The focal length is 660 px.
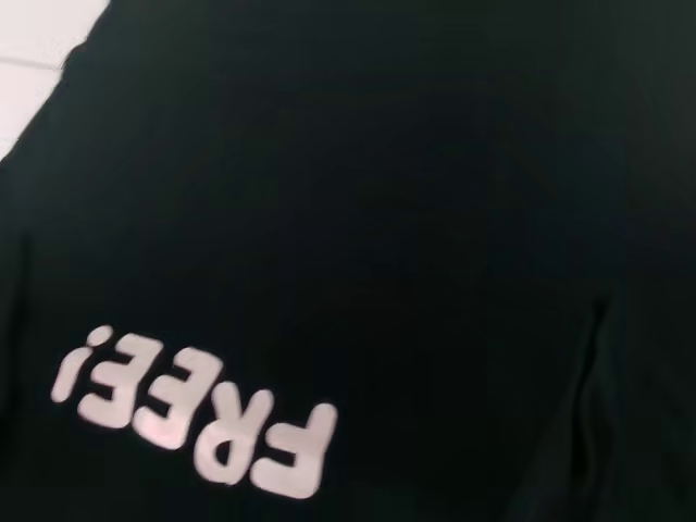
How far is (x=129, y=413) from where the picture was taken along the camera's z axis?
365 millimetres

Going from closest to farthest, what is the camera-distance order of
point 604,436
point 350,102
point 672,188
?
1. point 604,436
2. point 672,188
3. point 350,102

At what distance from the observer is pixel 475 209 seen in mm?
362

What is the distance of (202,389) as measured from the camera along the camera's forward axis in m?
0.358

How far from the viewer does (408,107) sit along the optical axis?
41.7 centimetres

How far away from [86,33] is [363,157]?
32.8 cm

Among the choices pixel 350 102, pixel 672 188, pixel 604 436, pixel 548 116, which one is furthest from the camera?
pixel 350 102

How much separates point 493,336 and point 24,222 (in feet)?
1.134

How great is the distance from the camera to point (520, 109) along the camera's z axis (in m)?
0.387

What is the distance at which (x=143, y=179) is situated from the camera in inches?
18.16

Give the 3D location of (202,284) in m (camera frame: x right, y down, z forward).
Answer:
(-0.091, 0.013, 0.397)

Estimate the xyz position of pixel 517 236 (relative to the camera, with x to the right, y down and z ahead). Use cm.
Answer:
(8.5, -1.4, 34.5)

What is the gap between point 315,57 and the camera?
470 millimetres

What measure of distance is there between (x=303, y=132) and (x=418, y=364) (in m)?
0.187

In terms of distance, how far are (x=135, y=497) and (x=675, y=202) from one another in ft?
1.012

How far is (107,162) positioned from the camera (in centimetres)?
48.2

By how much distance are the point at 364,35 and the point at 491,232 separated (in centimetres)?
19.4

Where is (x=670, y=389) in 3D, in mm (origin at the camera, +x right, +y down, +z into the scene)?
(134, 54, 283)

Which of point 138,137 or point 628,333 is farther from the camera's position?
point 138,137

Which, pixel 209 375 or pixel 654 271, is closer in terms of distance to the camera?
pixel 654 271

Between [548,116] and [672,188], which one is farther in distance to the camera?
[548,116]

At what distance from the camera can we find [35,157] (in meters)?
0.510

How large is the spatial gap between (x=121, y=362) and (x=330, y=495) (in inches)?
6.08
